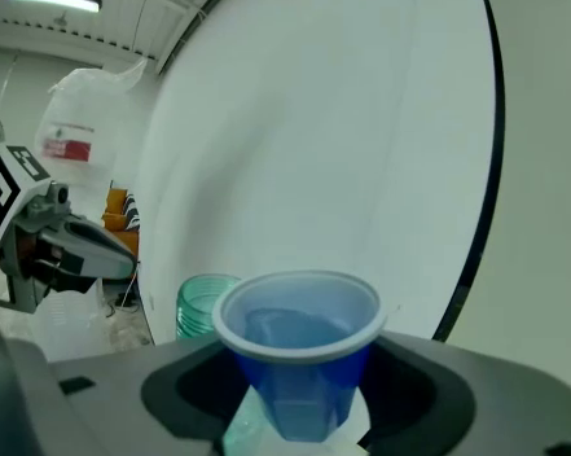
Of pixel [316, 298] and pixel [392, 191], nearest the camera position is pixel [316, 298].
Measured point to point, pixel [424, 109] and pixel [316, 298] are 205 mm apart.
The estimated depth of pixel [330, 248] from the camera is 216 mm.
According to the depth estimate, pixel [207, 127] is 521 mm from the camera.
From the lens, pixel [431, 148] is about 147 mm away.
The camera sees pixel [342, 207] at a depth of 211 mm.
